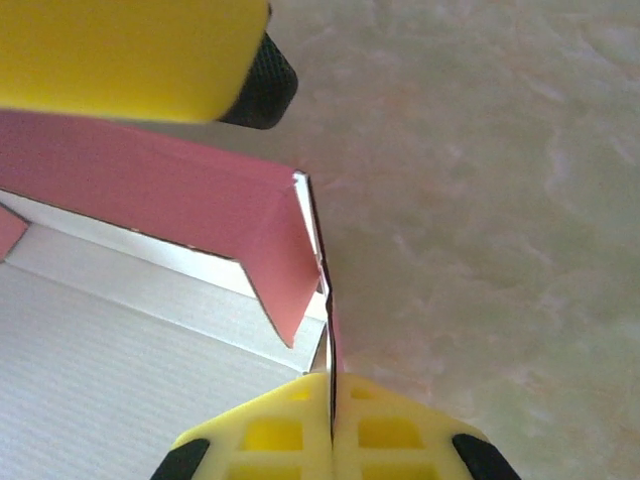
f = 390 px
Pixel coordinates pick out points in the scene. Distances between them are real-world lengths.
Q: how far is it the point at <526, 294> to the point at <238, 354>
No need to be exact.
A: 149 millimeters
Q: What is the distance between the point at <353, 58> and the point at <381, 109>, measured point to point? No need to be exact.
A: 43 millimeters
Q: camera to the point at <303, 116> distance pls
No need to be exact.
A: 243 millimeters
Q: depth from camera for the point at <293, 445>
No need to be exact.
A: 71 millimeters
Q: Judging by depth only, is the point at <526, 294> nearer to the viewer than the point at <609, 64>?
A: Yes
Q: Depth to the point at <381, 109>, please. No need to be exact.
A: 239 millimeters
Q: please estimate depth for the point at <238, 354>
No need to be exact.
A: 201 millimeters
